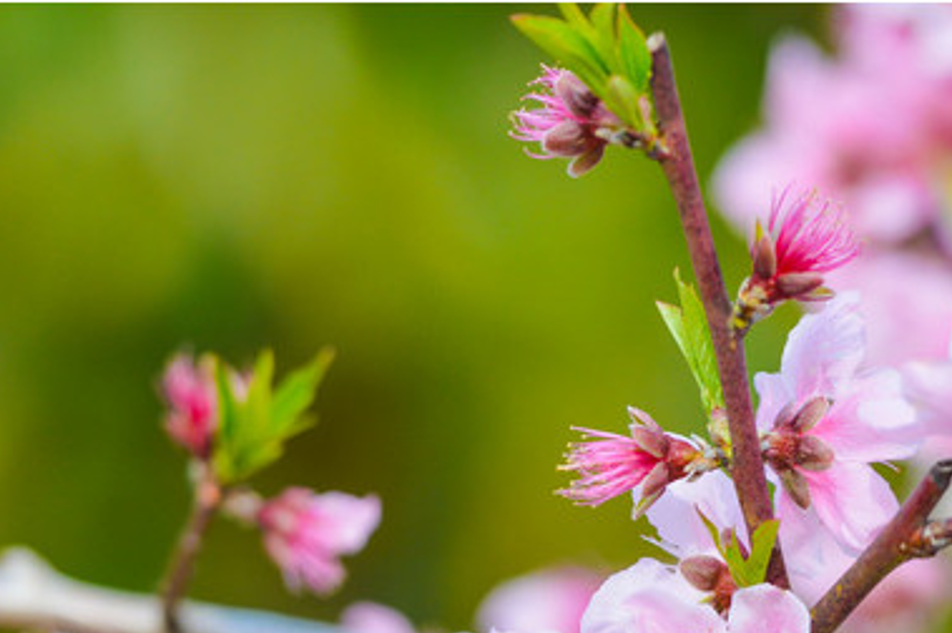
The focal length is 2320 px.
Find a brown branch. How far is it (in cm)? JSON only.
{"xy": [714, 300], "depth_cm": 29.5}
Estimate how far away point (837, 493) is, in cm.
30.9
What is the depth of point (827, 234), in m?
0.311
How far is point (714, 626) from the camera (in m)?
0.304
